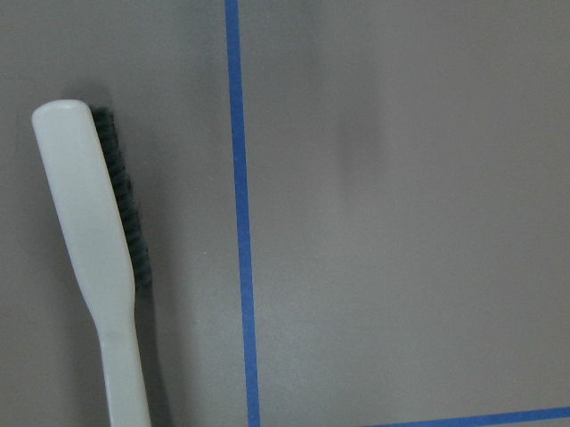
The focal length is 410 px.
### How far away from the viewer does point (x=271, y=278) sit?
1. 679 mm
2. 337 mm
2.

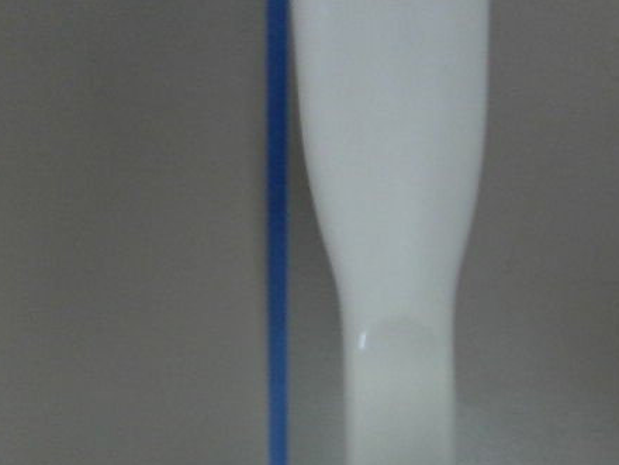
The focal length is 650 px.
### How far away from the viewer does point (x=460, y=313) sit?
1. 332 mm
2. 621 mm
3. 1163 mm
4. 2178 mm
1.

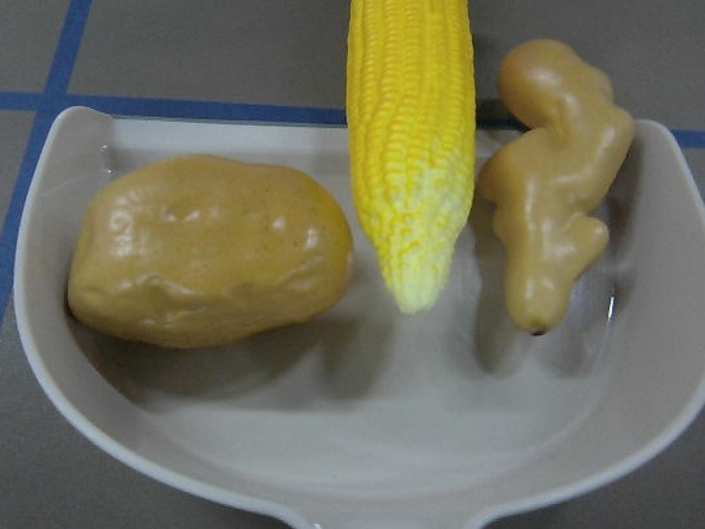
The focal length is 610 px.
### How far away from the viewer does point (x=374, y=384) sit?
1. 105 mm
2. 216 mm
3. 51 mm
2.

